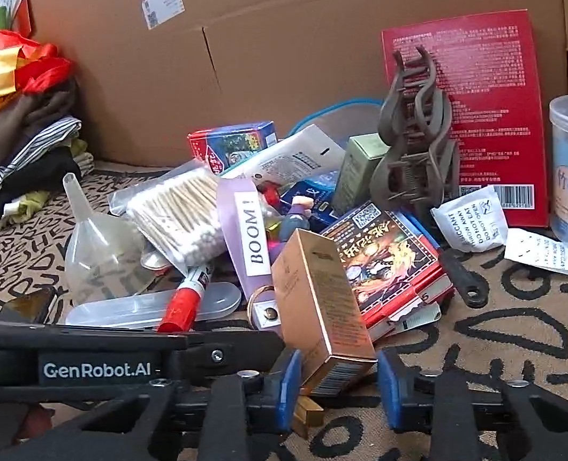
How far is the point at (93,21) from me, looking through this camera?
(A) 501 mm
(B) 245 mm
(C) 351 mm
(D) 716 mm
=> A
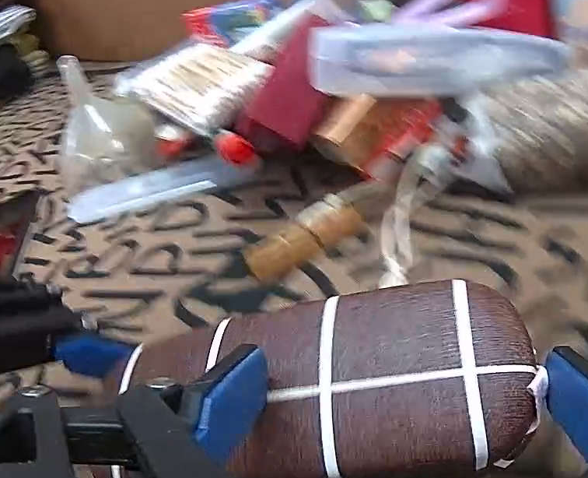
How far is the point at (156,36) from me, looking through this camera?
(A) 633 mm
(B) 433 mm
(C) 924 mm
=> A
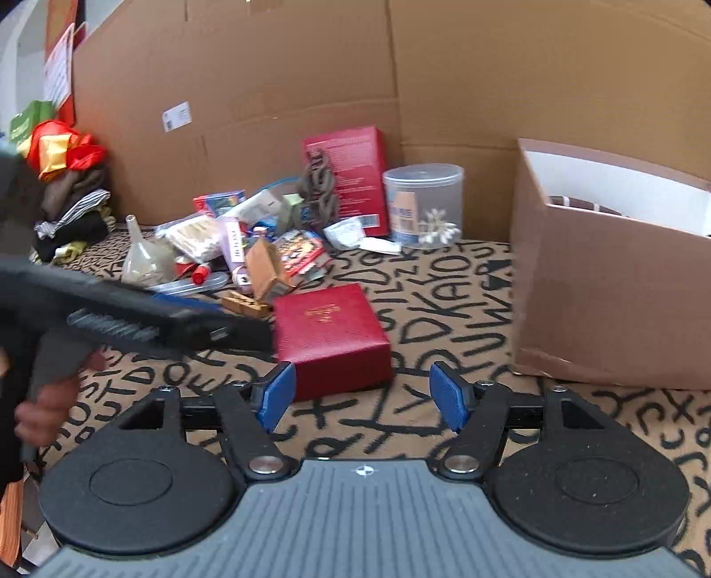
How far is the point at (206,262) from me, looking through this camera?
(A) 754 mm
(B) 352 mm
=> B
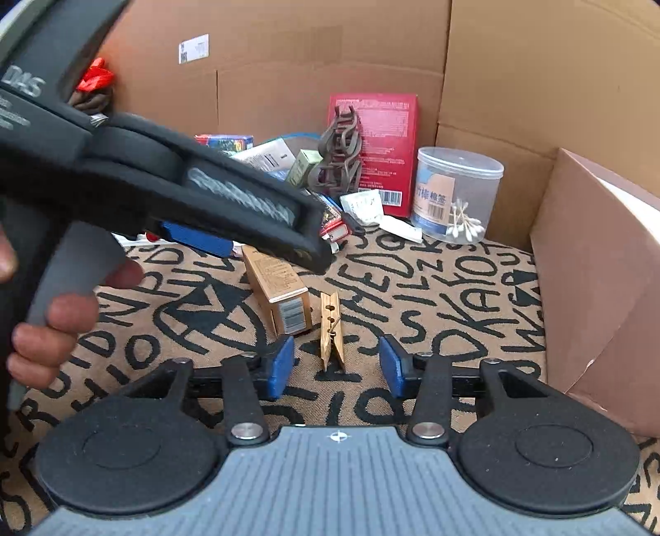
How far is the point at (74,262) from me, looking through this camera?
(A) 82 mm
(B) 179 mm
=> A
